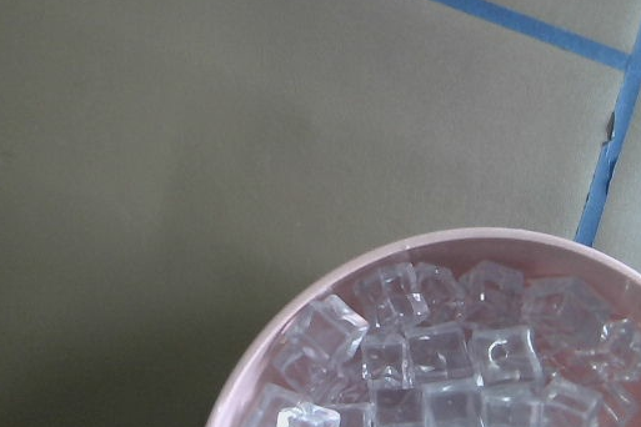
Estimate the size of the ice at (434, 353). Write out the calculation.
Real size ~ 2.3 cm
Endpoints: (411, 356), (466, 349)
Size in pixels = sqrt((466 - 411)**2 + (356 - 349)**2) = 55 px
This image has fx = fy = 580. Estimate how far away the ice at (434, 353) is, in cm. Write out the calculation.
Depth = focal length * real size / size in pixels = 580 * 2.3 / 55 = 24.3 cm
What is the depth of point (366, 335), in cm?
23.8
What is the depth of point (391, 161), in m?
0.301
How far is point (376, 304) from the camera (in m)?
0.241
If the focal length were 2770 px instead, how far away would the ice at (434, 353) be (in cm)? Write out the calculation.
Depth = focal length * real size / size in pixels = 2770 * 2.3 / 55 = 115.8 cm
